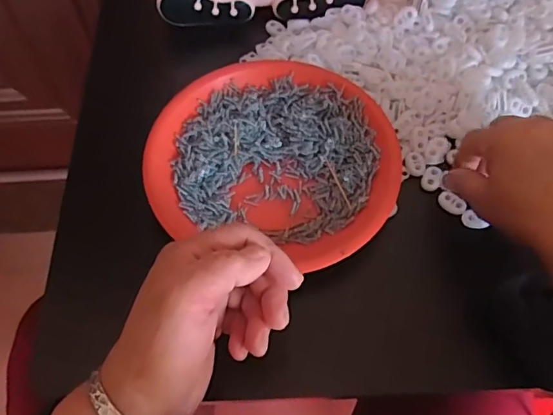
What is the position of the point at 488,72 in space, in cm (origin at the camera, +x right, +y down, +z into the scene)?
(17.8, -11.4, 41.8)

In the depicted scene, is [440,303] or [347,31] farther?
[347,31]

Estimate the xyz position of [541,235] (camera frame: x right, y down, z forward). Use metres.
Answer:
(0.160, 0.017, 0.299)

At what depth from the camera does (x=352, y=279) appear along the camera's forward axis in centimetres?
40.6

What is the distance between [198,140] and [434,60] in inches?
8.49

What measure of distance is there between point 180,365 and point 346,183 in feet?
0.674

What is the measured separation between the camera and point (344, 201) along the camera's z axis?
0.385 meters

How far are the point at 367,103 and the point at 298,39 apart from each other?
3.91 inches

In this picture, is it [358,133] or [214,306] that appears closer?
[214,306]

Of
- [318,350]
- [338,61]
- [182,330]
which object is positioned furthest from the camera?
[338,61]

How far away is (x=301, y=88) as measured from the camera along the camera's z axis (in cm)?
42.9

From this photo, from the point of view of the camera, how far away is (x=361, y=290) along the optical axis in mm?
405

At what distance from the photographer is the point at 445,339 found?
0.385 m

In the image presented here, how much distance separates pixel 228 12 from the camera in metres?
0.470

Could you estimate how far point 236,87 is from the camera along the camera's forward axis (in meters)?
0.429

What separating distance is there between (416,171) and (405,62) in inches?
4.09

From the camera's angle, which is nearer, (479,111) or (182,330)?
(182,330)

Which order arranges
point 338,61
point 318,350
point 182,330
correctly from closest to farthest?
point 182,330 → point 318,350 → point 338,61

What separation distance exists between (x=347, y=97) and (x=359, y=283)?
15.5cm

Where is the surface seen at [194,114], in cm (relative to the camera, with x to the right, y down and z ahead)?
(-6.9, -7.8, 41.8)

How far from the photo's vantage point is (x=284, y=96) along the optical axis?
1.412 feet

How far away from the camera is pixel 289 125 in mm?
413

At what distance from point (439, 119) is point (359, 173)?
0.307ft
